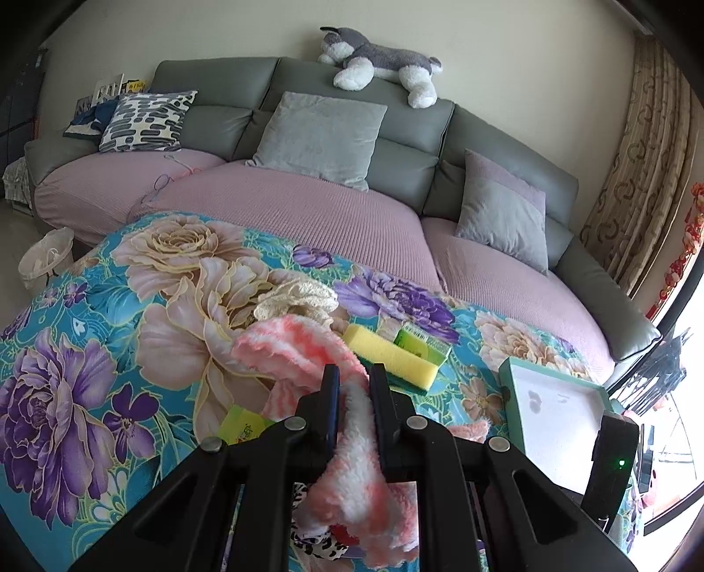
<question>Estimate depth: the spot at (298, 187). (Unit: centimeters) Roughly is fine. Say it as you would aloud.</question>
<answer>Sixty-seven centimetres</answer>
<question>please estimate depth for the spot at (515, 287)
(Unit: centimeters) Roughly is fine. Say it as you would aloud.</question>
<answer>Sixty-three centimetres</answer>
<question>The spot at (319, 93) is how far from the camera (centimeters)? Roughly is fine. Say it as you would aloud.</question>
<answer>Eighty-two centimetres</answer>
<question>What is the depth value of the spot at (344, 417) (centimeters)? Roughly is fine. Say it as you would aloud.</question>
<answer>Ten centimetres</answer>
<question>need distance the spot at (515, 287) to the spot at (319, 93)
(Unit: centimeters) Roughly is fine. Say it as you would aloud.</question>
<answer>Ninety-eight centimetres</answer>
<question>Measure the spot at (344, 417) to the spot at (125, 377), straight line. (Unit: centimeters) Roughly is fine. Say it as you would aloud.</question>
<answer>Twenty-four centimetres</answer>
<question>please estimate depth for the spot at (125, 377)
(Unit: centimeters) Roughly is fine. Say it as you would aloud.</question>
<answer>Nineteen centimetres</answer>
<question>Looking at this photo, what's the depth of the spot at (238, 416) (centimeters)? Roughly is fine. Say it as you would aloud.</question>
<answer>Nineteen centimetres</answer>
